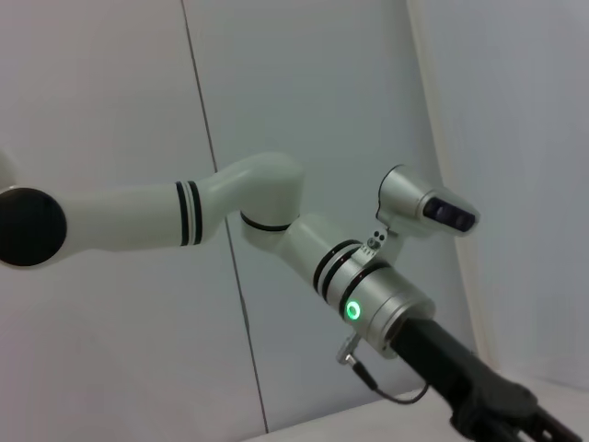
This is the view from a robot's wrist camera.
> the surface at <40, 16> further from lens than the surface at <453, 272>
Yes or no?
No.
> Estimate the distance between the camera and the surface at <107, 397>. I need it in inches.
29.5 in.
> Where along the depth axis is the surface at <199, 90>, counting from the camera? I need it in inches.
30.7 in.
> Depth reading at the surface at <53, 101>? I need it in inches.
28.7 in.
